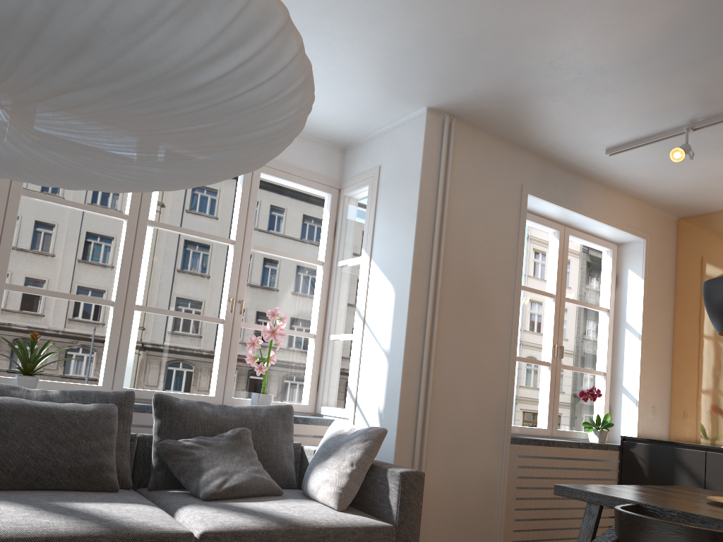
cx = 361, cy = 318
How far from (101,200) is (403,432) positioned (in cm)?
5627

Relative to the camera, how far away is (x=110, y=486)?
2.78 metres

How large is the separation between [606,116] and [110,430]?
3269 millimetres

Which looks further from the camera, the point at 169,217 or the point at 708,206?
the point at 169,217

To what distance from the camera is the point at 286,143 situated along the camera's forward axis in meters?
1.53

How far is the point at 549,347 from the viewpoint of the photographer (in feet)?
50.4

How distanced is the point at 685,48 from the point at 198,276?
52439 mm

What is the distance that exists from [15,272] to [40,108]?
5796cm

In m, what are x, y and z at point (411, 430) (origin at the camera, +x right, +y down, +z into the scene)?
(0.30, 0.66, 3.69)

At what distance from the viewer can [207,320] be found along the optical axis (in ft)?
13.2

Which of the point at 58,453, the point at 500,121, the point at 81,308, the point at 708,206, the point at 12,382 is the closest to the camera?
the point at 58,453

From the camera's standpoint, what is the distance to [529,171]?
14.4 feet

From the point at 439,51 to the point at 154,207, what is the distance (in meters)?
25.4

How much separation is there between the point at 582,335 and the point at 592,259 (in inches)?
254

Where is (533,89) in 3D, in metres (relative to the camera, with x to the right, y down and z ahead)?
(0.97, -1.29, 3.53)

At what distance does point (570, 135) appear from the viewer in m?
4.06

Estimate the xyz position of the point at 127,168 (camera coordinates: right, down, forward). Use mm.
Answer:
(-557, -356, 1486)

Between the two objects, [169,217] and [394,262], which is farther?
[169,217]

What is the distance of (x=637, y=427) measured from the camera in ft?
16.2

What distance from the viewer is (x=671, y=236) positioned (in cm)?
536

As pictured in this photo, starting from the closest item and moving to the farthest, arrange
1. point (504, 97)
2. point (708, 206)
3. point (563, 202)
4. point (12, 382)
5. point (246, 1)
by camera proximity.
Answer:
point (246, 1) → point (12, 382) → point (504, 97) → point (563, 202) → point (708, 206)

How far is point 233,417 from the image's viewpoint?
3399mm
